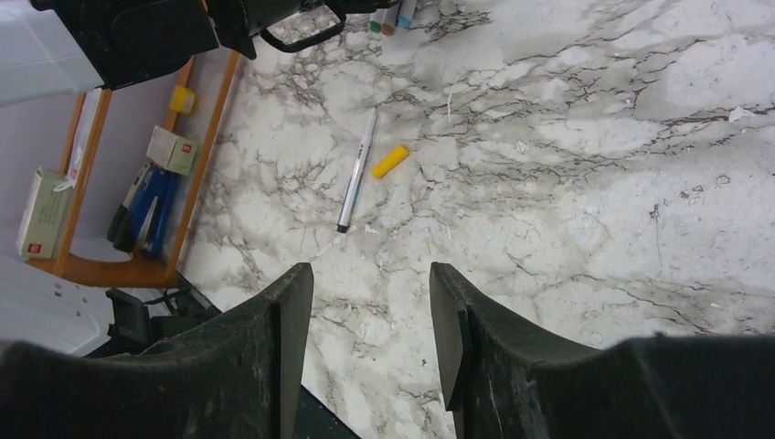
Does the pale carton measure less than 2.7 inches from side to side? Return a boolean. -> True
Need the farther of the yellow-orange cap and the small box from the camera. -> The small box
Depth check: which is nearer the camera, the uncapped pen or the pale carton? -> The uncapped pen
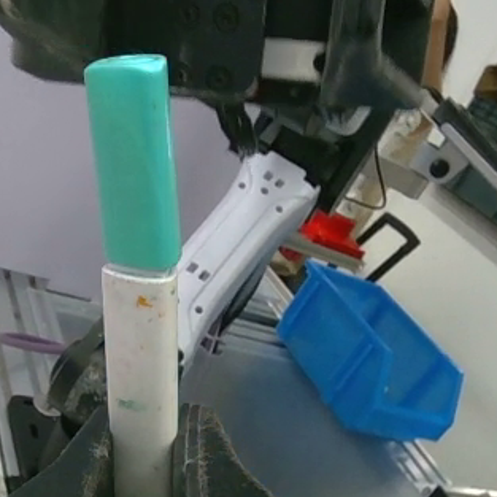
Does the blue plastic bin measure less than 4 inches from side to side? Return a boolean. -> False
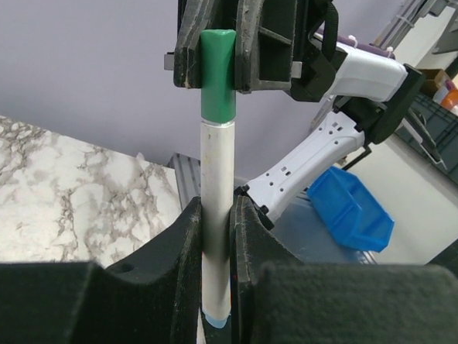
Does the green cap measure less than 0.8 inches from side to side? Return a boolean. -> True
